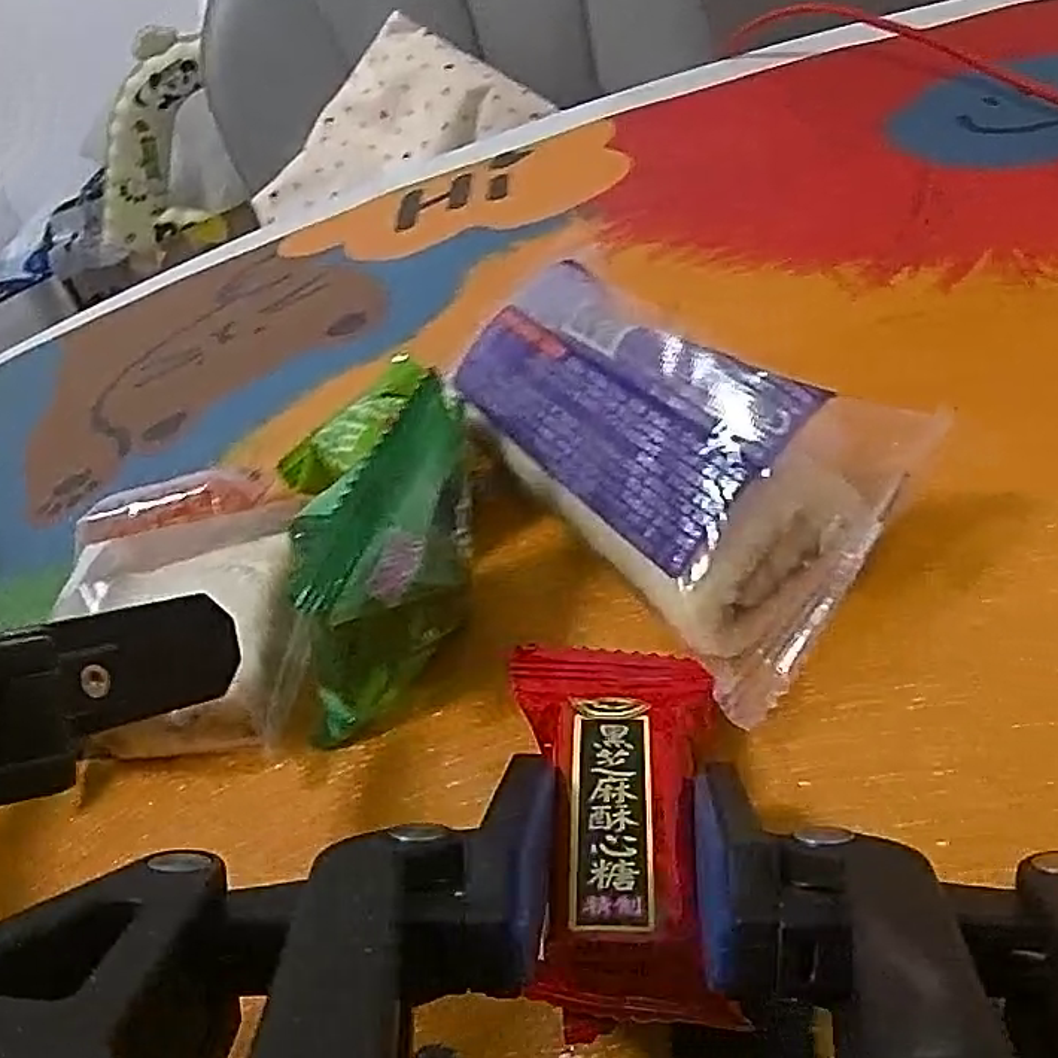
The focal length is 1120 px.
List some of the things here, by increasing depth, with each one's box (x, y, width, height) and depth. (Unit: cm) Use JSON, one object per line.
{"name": "white snack package", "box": [453, 261, 493, 466], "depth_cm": 18.8}
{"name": "green snack packet", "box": [288, 371, 183, 376], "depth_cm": 19.5}
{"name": "white snack package", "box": [52, 498, 252, 260], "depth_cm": 23.7}
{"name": "green snack packet", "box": [276, 356, 155, 140], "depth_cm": 24.9}

